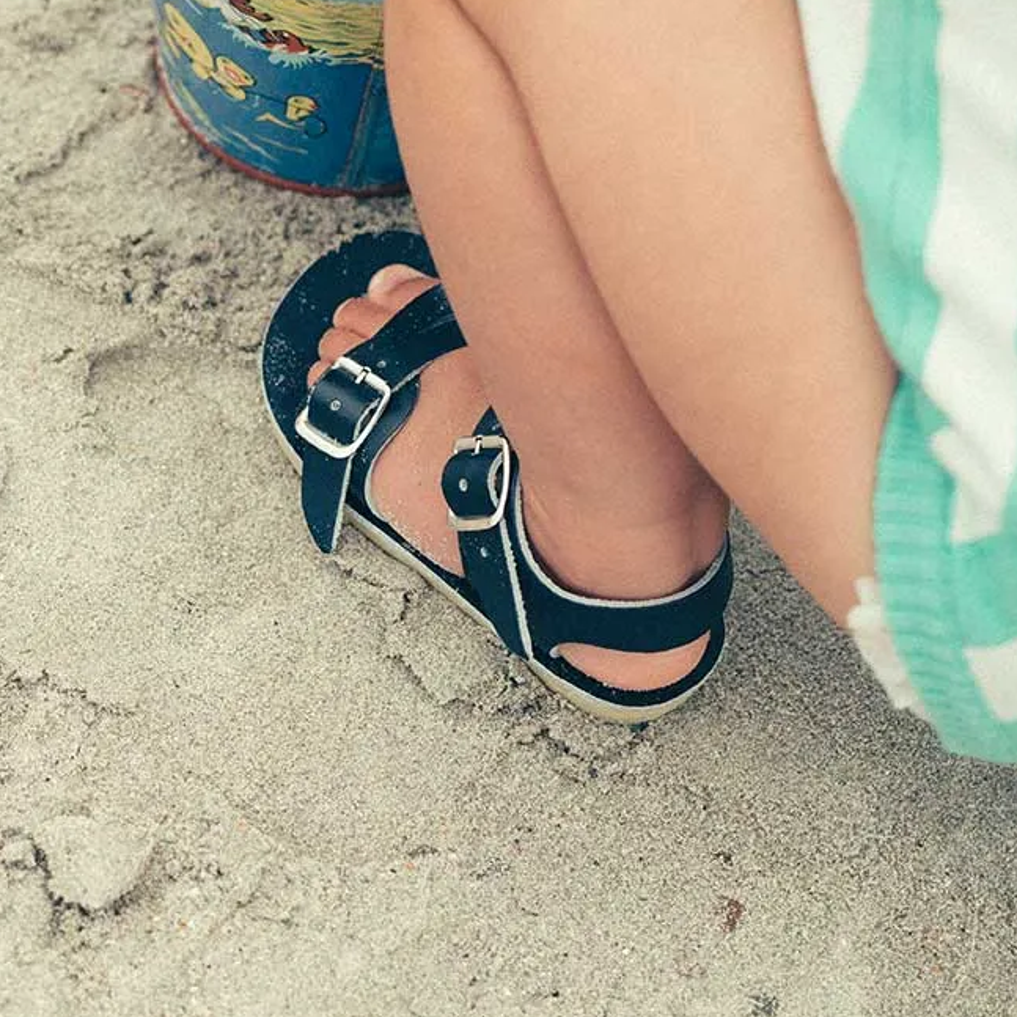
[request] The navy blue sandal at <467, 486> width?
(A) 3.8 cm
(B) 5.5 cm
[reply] B
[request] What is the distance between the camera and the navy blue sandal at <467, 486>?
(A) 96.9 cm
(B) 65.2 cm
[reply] B
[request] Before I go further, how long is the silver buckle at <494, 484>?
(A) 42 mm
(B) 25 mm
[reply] B
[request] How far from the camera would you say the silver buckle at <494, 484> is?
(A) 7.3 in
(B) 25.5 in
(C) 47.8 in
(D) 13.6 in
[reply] B
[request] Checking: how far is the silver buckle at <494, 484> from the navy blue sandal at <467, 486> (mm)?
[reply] 7 mm
